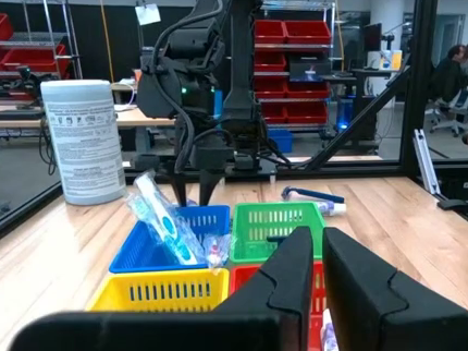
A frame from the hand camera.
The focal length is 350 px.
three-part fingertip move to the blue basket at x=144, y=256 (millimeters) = left: 170, down: 154, forward: 245
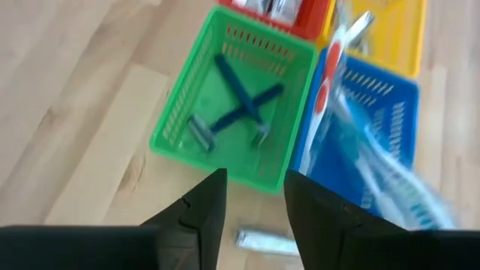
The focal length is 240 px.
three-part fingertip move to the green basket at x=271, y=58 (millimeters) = right: 25, up: 43, forward: 183
